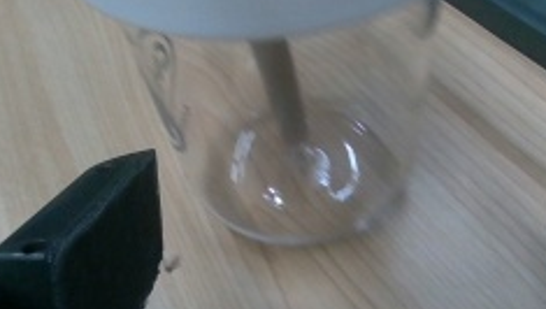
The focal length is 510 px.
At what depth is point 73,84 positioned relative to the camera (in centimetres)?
21.3

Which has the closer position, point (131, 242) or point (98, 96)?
point (131, 242)

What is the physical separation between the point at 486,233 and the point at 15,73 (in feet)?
0.650

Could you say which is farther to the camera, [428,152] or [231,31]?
[428,152]

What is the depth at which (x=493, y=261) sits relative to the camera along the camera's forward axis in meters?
0.140

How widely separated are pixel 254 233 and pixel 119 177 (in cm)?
6.8

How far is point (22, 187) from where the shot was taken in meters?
0.182

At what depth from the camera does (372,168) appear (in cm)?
13.5

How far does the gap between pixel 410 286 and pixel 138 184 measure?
8.7 cm

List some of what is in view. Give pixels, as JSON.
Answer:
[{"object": "jar", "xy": [303, 147]}]

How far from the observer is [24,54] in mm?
231

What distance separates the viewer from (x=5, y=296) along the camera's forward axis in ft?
0.212

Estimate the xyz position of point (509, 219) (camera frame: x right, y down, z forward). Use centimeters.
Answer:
(7.1, 2.0, 14.7)

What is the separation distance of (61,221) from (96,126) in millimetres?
133

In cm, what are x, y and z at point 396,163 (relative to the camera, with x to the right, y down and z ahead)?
(3.5, 0.3, 14.1)

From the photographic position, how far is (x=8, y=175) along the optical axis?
0.610ft

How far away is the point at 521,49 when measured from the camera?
0.625 feet

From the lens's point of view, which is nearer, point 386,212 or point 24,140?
point 386,212
